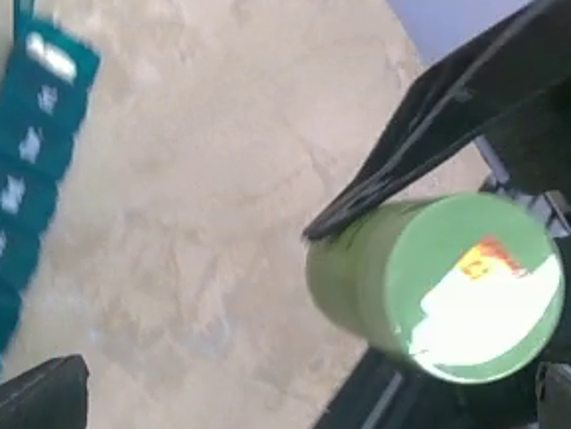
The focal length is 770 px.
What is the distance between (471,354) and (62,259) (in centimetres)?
23.9

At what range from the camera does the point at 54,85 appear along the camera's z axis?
0.384 metres

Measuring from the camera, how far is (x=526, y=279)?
19.8cm

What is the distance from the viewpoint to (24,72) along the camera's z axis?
37.5 centimetres

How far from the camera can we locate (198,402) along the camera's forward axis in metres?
0.399

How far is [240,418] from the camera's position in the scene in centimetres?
41.3

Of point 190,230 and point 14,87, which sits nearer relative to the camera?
point 14,87

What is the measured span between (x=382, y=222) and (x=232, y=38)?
1.118 feet

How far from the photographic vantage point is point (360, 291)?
0.205m

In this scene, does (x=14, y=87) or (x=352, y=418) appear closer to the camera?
(x=14, y=87)

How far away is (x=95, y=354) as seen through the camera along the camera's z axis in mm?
370

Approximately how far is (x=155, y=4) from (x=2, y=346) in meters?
0.252

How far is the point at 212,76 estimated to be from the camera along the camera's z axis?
1.641 ft

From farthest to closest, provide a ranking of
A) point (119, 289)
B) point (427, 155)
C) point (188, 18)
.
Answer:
point (188, 18)
point (119, 289)
point (427, 155)

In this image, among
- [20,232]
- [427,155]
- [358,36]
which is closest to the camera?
[427,155]

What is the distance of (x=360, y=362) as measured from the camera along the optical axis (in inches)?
19.58

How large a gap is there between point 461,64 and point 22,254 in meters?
0.201

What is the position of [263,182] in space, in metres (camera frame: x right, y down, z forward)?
(-0.013, -0.020, 0.496)

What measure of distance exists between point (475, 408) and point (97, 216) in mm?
288

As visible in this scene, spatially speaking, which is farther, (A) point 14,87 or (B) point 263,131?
(B) point 263,131

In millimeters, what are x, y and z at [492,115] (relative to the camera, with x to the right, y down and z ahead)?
(60, -28, 220)

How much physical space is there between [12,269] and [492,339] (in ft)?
0.711

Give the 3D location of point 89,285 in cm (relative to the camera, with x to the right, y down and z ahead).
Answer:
(-9.4, 3.5, 38.2)
